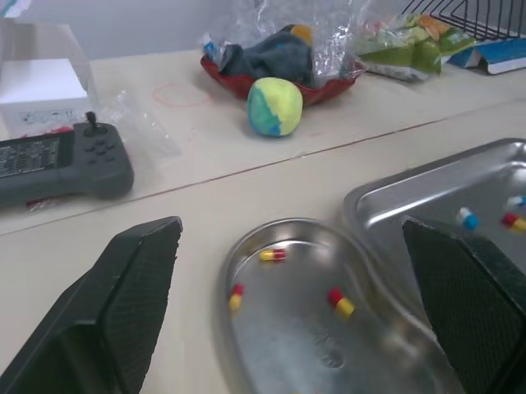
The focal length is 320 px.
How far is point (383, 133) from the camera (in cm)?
41.4
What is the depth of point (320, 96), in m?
0.439
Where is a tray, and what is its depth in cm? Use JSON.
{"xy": [288, 340], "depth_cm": 20.6}
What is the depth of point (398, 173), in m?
0.316
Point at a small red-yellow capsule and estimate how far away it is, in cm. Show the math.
Pixel: (269, 254)
Opposite edges: (259, 255), (285, 255)
Apparent size = 285 - 259 = 26 px
Physical size ≈ 2.1 cm
Distance = focal length · physical size / apparent size = 320 · 2.1 / 26 = 25.8 cm
